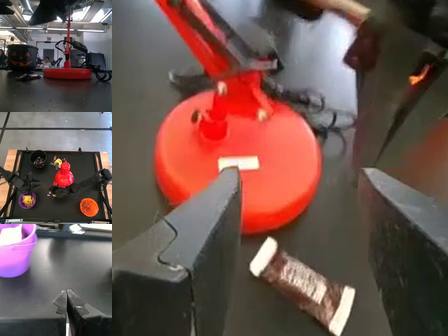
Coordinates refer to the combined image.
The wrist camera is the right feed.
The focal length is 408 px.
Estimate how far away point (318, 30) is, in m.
0.571
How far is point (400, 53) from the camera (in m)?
0.197
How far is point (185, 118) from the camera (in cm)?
36.3
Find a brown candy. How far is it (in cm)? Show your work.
Location: (303, 283)
Endpoints: (254, 257), (350, 315)
Size in pixels = √((350 - 254)² + (315 - 257)²) = 112 px
Real size ≈ 7.9 cm
Depth = focal length × real size / size in pixels = 408 × 7.9 / 112 = 28.8 cm
